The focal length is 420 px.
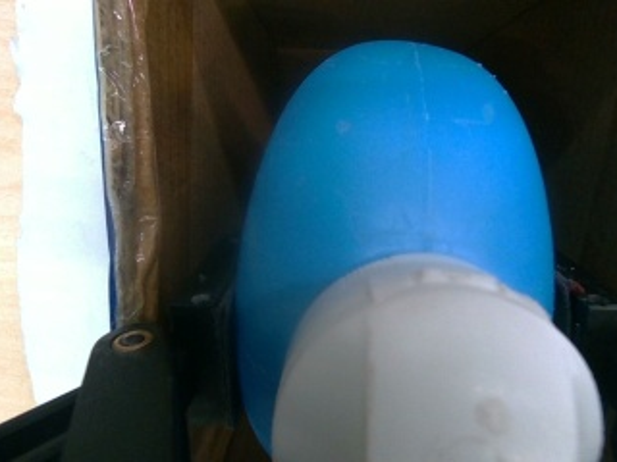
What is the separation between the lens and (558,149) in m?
0.102

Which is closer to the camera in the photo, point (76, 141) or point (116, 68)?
point (116, 68)

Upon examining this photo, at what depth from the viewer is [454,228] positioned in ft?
0.215

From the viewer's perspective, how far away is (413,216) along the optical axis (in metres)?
0.065

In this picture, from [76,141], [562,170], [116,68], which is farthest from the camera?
[76,141]

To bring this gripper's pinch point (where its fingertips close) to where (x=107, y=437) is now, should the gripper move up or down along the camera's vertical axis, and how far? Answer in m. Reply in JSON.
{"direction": "down", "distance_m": 0.018}

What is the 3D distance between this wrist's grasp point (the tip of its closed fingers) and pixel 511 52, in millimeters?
85

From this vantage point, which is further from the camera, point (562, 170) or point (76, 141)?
point (76, 141)

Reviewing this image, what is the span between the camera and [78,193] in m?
0.242

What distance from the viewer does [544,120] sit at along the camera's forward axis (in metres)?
0.099

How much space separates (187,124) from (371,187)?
41 millimetres

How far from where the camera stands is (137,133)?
65mm

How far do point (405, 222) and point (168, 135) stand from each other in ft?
0.143

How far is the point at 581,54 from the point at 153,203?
0.347 ft

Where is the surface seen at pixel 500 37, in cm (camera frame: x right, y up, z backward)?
(6.9, 6.9, -14.4)

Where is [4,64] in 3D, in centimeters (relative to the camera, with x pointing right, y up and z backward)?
(-16.6, 9.2, -24.1)

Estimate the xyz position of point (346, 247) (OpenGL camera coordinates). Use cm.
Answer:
(0.6, -0.3, -6.7)

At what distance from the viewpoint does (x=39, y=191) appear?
24.4 cm

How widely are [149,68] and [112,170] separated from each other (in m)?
0.016

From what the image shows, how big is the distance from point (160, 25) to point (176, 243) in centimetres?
3.6

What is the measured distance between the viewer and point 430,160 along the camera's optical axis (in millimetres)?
66

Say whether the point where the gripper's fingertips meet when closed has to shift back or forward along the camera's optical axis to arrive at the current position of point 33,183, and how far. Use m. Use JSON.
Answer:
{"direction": "forward", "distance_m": 0.131}

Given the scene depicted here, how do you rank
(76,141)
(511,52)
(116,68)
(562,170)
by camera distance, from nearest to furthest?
(116,68), (562,170), (511,52), (76,141)

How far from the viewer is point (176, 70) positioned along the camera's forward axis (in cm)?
7.7

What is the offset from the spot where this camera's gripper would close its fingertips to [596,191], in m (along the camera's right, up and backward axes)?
(0.047, 0.017, 0.023)

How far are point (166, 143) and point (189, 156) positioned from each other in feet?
0.041
